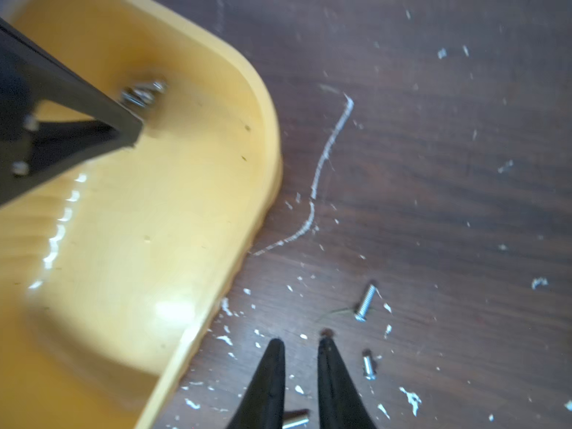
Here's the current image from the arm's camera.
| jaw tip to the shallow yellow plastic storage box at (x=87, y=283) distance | 19 cm. |
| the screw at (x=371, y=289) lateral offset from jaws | Right 5 cm. |
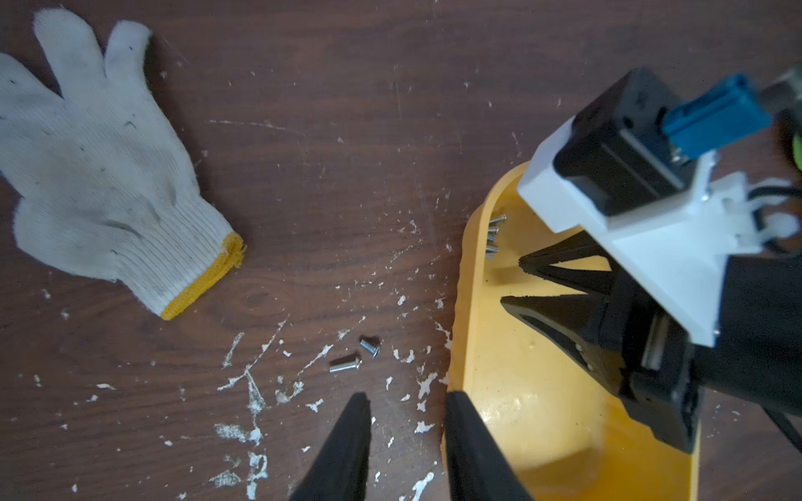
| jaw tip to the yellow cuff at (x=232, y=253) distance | 17 cm. |
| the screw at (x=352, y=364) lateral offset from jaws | Left 4 cm. |
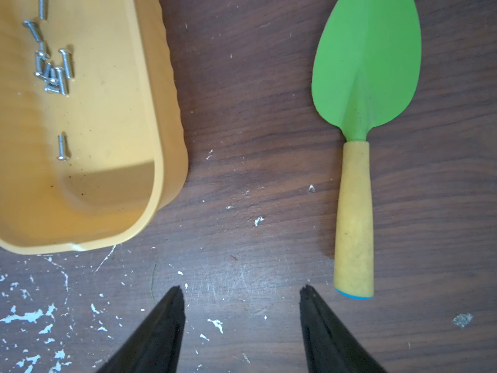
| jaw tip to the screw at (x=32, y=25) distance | 29 cm. |
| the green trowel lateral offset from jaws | Right 9 cm. |
